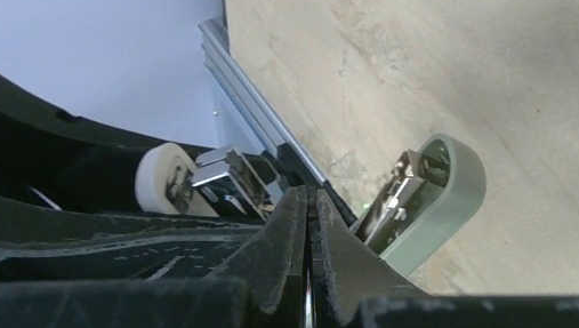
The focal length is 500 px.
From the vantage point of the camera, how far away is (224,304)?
0.032m

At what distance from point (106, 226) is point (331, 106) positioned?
248mm

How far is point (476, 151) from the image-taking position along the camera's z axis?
0.810 ft

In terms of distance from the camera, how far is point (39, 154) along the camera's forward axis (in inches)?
6.97

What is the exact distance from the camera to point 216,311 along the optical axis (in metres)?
0.032

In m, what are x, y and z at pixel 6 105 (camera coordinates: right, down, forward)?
(-0.095, -0.020, 0.169)

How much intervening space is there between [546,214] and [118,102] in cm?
50.9

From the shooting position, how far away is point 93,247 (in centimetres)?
14.7

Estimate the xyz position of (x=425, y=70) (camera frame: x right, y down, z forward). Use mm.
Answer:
(72, -50, 256)

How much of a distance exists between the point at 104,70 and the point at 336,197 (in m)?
0.310

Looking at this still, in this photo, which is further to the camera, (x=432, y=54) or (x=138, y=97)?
(x=138, y=97)

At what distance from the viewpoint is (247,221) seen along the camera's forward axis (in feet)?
0.559

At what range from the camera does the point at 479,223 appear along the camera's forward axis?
0.891ft

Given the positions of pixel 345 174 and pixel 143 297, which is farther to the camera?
pixel 345 174

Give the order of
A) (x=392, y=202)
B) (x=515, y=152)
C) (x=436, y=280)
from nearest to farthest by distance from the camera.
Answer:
(x=392, y=202)
(x=515, y=152)
(x=436, y=280)

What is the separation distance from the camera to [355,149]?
369mm

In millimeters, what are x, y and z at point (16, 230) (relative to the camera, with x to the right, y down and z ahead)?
(-74, 18, 138)

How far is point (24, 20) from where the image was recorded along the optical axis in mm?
474

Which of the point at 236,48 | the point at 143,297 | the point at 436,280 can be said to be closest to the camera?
the point at 143,297

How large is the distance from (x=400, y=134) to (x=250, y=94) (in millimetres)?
253

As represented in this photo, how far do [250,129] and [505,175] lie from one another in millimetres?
364

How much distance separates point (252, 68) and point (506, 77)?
0.321 meters

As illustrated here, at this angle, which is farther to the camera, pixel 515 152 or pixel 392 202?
pixel 515 152
